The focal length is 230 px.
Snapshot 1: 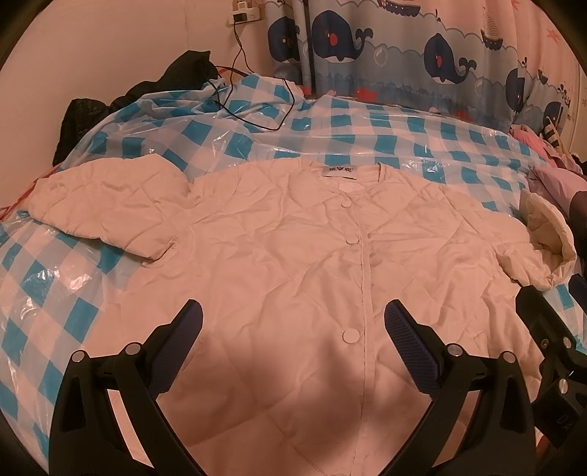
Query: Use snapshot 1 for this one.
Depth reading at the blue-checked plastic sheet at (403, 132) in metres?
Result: ~0.500 m.
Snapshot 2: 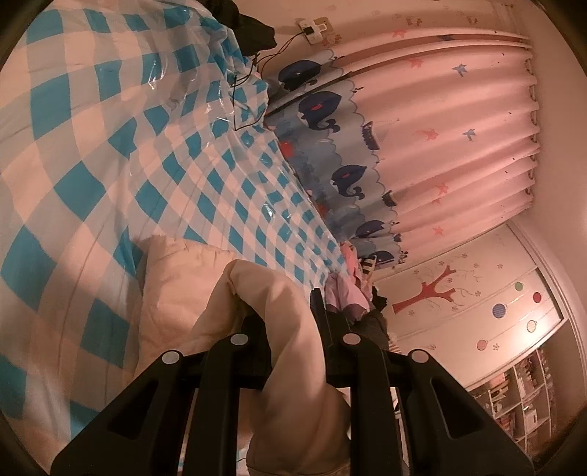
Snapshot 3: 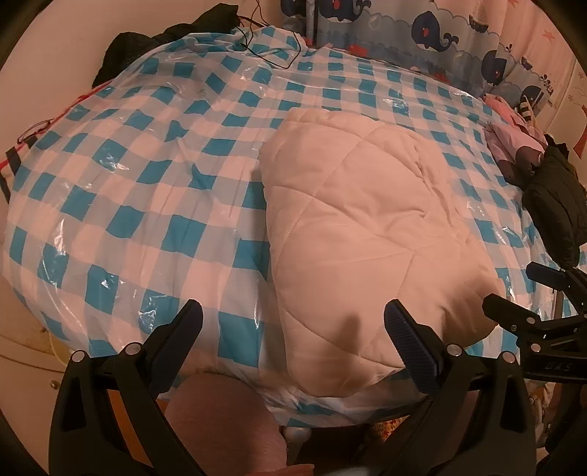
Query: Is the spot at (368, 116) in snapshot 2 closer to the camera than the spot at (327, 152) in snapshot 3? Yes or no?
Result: No.
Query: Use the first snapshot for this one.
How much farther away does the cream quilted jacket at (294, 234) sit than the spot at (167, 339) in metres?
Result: ~0.208 m.
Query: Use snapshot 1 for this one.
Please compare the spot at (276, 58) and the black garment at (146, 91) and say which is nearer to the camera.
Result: The black garment at (146, 91).
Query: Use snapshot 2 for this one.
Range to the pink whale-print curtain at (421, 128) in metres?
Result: ~1.000 m.
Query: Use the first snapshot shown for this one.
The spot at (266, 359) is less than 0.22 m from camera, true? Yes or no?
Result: Yes.
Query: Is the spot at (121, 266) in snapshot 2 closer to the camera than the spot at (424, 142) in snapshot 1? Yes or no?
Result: Yes.
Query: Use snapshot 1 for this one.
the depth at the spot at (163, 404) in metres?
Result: ~0.133 m.
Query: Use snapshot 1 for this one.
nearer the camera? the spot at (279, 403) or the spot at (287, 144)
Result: The spot at (279, 403).
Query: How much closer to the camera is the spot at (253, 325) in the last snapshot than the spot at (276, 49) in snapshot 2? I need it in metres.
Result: 0.555 m.
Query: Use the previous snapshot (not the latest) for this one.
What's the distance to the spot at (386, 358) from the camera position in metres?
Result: ~0.068 m.
